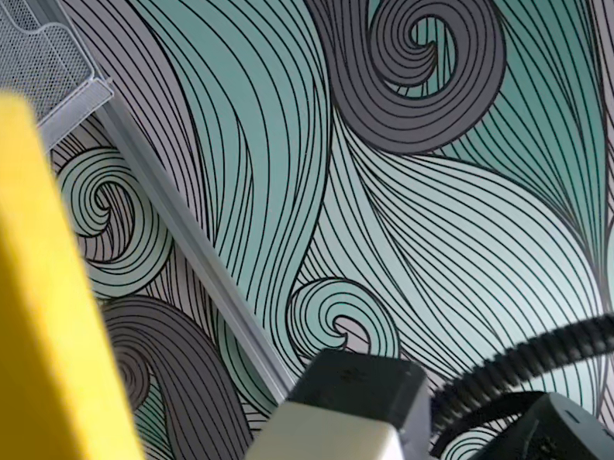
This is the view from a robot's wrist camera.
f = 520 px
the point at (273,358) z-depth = 604 millimetres.
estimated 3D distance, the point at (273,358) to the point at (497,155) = 306 millimetres.
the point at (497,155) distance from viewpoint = 609 millimetres.
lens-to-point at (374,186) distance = 607 millimetres.
